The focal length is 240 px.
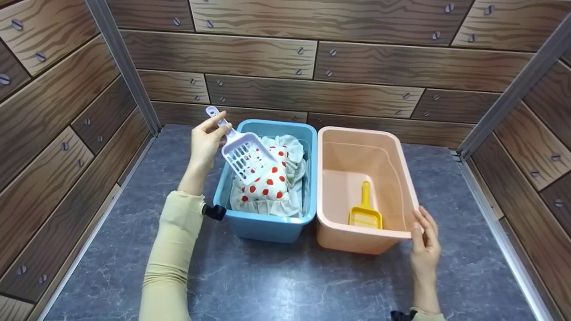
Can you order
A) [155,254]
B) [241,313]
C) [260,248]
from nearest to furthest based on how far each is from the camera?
1. [155,254]
2. [241,313]
3. [260,248]

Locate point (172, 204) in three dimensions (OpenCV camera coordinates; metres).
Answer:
(-0.185, 0.089, 0.432)

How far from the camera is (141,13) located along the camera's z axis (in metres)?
0.673

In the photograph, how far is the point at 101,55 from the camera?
0.693 m

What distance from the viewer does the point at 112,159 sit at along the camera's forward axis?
774mm

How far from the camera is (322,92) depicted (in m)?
0.802

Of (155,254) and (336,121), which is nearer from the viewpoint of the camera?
(155,254)

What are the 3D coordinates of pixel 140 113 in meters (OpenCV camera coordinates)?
(-0.499, -0.153, 0.890)

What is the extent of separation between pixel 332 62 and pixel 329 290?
24.40 inches

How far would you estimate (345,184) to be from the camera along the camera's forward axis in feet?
2.583

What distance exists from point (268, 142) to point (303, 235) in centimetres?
28.8

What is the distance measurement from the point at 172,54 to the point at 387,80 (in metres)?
0.670

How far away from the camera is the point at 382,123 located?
872mm

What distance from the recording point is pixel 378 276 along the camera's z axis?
0.603 meters

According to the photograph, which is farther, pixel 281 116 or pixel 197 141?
pixel 281 116

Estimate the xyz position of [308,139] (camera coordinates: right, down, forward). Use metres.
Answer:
(0.095, -0.046, 0.724)

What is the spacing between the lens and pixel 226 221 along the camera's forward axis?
0.686 meters

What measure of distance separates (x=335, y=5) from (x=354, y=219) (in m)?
0.575

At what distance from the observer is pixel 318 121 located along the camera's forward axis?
2.923ft

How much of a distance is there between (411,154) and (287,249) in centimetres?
57.9

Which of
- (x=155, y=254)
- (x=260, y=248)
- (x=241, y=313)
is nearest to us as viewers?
(x=155, y=254)

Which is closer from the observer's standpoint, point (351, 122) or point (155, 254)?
point (155, 254)

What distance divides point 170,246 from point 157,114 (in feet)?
2.186
